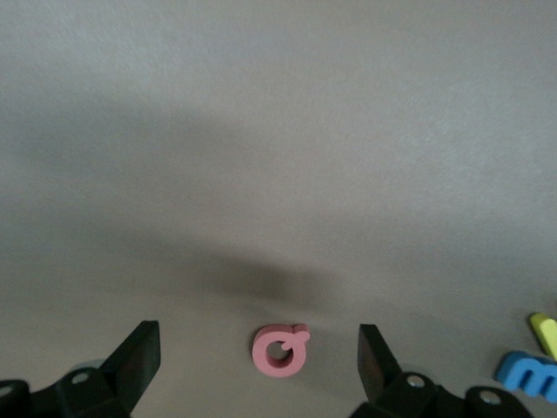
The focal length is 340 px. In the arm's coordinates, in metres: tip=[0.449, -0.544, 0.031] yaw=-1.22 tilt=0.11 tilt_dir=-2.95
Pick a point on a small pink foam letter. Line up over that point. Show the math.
Small pink foam letter: at (292, 337)
Going straight down, the gripper lands at: (265, 301)
Gap right in the image ≈ 0.016 m
Gap up in the image ≈ -0.021 m
Image right, in the arm's axes = (cos(yaw), sin(yaw)) = (cos(-1.22), sin(-1.22)) = (0.344, -0.939)
Image up, in the arm's axes = (-sin(yaw), cos(yaw)) = (0.939, 0.344)
Move = gap right × image right + gap up × image up = 0.016 × (0.344, -0.939) + (-0.021) × (0.939, 0.344) = (-0.014, -0.022) m
Goal = tip + move = (0.449, -0.544) + (-0.014, -0.022) = (0.435, -0.566) m
Distance to move = √((-0.014)² + (-0.022)²) = 0.026 m
Already lined up (within 0.02 m)? 0.026 ≥ 0.02, so no
